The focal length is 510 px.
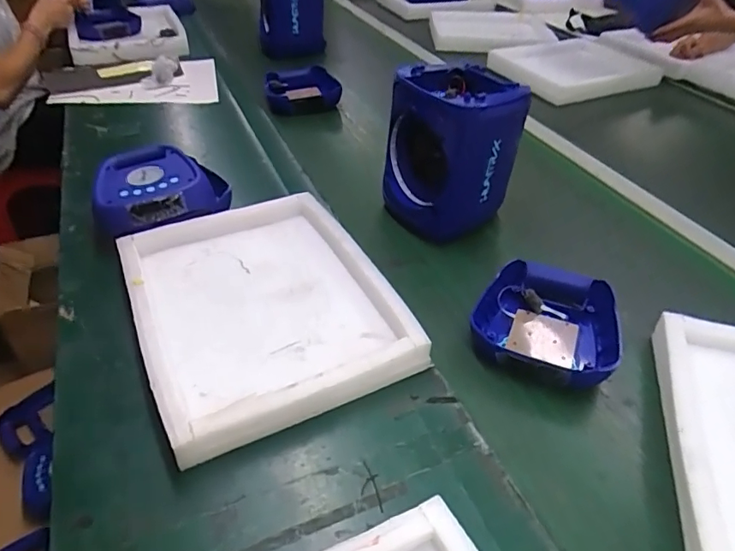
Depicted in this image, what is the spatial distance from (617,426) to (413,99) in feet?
1.565

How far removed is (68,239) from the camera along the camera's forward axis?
76.2 centimetres

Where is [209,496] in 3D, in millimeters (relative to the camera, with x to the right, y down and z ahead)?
(-146, 203, 469)

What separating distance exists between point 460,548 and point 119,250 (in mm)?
545

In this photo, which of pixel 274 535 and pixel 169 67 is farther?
pixel 169 67

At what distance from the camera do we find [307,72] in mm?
1237

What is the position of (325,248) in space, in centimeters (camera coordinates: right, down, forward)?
(-6.0, -3.8, 72.5)

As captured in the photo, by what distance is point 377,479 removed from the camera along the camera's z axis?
1.603 feet

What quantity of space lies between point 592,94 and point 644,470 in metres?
1.079

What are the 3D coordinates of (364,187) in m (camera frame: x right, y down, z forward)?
(-0.008, -0.216, 1.253)

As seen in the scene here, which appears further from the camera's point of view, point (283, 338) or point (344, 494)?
point (283, 338)

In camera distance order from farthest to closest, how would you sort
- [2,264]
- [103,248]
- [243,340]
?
[2,264]
[103,248]
[243,340]

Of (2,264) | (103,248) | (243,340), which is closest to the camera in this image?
(243,340)

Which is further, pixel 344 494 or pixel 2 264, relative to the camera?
pixel 2 264

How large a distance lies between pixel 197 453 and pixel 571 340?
44.1 cm

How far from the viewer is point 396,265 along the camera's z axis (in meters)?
0.762

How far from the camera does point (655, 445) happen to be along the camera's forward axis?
540 mm

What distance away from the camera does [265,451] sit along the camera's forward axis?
0.513m

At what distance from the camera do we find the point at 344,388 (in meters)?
0.531

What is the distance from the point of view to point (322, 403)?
52.9cm

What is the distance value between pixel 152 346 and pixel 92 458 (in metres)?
0.120

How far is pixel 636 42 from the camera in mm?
1519

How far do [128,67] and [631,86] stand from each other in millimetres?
1317
